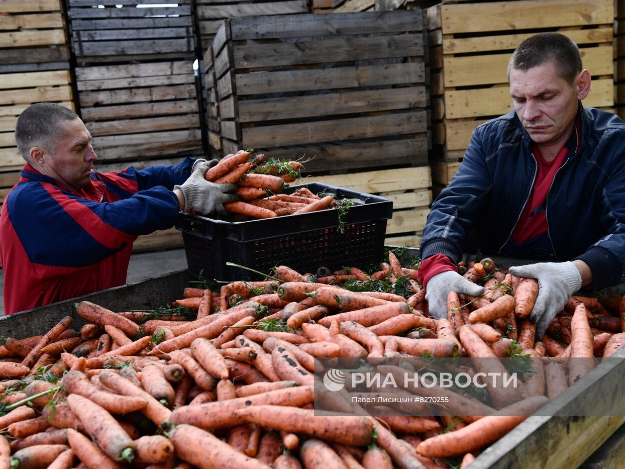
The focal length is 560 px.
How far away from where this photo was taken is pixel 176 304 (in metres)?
3.42

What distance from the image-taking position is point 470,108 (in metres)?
5.94

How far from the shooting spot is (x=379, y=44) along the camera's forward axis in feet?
19.2

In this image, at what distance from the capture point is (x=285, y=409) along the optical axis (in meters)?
1.83

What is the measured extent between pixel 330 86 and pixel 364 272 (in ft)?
9.41

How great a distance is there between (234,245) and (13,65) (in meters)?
6.41

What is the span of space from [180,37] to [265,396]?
765 cm

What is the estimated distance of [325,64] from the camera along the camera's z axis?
232 inches

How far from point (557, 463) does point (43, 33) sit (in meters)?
8.35

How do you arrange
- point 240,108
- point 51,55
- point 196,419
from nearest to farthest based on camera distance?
1. point 196,419
2. point 240,108
3. point 51,55

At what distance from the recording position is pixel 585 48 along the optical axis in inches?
236

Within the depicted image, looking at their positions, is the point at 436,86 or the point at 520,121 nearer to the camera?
the point at 520,121

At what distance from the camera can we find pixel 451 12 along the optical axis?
5.72m

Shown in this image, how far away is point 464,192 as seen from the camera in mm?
3484

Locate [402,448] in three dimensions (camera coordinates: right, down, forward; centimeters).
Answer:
(28, 66, 173)

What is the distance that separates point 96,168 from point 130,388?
6702mm

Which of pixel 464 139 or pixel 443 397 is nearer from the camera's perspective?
pixel 443 397

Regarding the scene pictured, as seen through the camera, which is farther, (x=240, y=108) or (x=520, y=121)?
(x=240, y=108)

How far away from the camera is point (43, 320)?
3.07 metres

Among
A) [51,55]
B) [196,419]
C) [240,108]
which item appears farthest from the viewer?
[51,55]

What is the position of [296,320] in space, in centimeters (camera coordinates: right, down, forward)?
(-7, 39, 253)

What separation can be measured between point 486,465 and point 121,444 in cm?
108

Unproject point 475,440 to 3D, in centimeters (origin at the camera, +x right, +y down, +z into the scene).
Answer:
(51, 64, 176)
